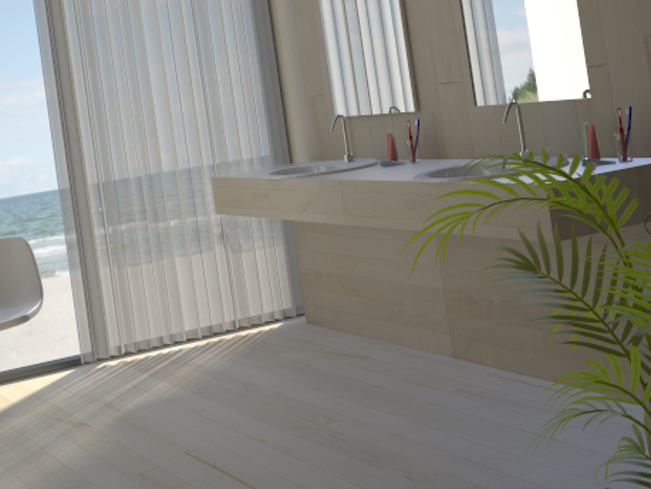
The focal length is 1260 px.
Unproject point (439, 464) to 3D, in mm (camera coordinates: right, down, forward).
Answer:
(329, 637, 3925)

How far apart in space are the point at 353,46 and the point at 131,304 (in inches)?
62.3

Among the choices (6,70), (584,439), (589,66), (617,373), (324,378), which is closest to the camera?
(617,373)

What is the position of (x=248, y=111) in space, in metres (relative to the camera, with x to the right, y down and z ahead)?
(-0.37, -0.64, 6.15)

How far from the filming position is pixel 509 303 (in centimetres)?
481

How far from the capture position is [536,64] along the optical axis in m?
4.61

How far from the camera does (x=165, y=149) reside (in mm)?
5936

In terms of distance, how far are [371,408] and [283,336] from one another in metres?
1.46

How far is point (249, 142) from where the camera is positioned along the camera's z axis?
6118mm

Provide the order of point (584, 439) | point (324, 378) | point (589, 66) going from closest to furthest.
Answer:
point (584, 439) < point (589, 66) < point (324, 378)

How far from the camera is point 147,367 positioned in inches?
224

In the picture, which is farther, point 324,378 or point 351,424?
point 324,378

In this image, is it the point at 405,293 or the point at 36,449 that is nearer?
the point at 36,449

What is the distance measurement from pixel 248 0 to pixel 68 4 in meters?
0.92

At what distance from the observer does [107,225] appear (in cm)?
584

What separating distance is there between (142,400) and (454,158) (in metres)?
1.57

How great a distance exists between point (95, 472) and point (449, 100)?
2.03 m

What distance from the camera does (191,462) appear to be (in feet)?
13.8

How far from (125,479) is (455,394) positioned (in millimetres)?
1249

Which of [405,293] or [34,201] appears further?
[34,201]

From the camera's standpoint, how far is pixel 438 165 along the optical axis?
4.97 metres

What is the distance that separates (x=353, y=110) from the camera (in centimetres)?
571

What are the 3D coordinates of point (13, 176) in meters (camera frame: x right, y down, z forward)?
(-3.92, -0.82, 15.62)
